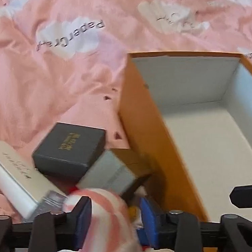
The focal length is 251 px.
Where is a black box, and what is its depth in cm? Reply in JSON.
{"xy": [70, 150], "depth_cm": 28.8}
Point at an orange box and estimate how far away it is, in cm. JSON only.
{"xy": [139, 106], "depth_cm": 30.6}
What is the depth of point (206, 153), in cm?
34.5
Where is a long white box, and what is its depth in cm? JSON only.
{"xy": [11, 173], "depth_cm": 26.2}
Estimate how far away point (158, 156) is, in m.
0.271
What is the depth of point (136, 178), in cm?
24.1
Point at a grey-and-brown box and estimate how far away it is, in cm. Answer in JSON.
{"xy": [112, 173], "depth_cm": 24.8}
